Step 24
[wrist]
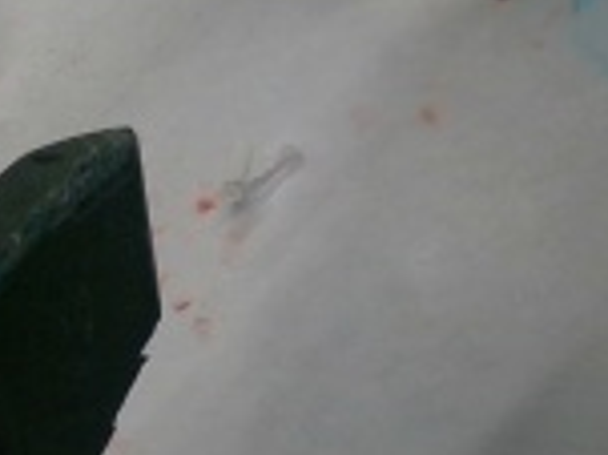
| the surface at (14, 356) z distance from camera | 8 centimetres |
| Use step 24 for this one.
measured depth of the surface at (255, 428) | 14 centimetres |
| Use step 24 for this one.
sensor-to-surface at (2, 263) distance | 8 centimetres |
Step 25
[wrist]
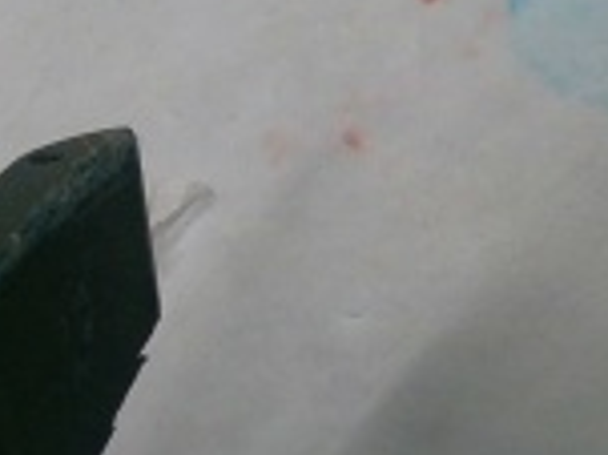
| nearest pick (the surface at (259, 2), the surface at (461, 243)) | the surface at (461, 243) |
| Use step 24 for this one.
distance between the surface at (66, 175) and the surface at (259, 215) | 7 centimetres |
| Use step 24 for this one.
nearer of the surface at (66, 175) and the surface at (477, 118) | the surface at (66, 175) |
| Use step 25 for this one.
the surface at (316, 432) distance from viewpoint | 12 centimetres |
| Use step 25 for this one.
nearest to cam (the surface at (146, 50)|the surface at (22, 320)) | the surface at (22, 320) |
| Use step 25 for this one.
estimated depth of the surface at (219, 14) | 17 centimetres |
